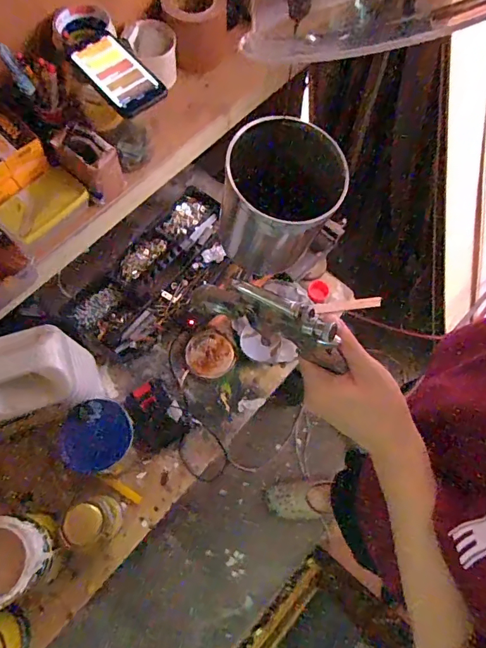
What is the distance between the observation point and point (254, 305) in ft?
2.564

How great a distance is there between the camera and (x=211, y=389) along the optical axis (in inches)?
28.90

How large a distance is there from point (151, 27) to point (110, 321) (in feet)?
1.707

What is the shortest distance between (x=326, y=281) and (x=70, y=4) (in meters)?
0.612

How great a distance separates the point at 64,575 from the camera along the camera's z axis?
2.020 ft

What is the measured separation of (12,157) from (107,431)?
43.4 cm

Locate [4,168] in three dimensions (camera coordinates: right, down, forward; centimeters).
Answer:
(-35.2, -22.9, 61.6)

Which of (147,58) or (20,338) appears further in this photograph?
(147,58)

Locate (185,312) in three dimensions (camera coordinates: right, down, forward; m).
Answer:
(-0.105, -0.022, 0.769)

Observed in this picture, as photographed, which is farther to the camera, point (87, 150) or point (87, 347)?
point (87, 347)

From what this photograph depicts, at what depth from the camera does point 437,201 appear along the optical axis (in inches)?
31.99

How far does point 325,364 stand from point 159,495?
0.430 meters

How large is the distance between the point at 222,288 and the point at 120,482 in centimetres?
37.2

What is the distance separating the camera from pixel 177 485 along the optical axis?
670 millimetres

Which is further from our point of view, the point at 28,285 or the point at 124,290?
the point at 124,290

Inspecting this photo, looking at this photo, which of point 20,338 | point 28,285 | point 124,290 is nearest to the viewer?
point 20,338

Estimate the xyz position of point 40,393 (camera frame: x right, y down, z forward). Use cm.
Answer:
(-25.3, 8.7, 52.5)

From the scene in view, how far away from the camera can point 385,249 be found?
0.868 metres

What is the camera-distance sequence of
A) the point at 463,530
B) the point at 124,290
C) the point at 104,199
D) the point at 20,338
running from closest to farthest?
1. the point at 463,530
2. the point at 20,338
3. the point at 104,199
4. the point at 124,290

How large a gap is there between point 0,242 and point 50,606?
0.542 metres

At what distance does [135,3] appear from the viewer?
0.686 meters

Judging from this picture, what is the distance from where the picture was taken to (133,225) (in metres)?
0.813

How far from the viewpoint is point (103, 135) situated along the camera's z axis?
25.42 inches
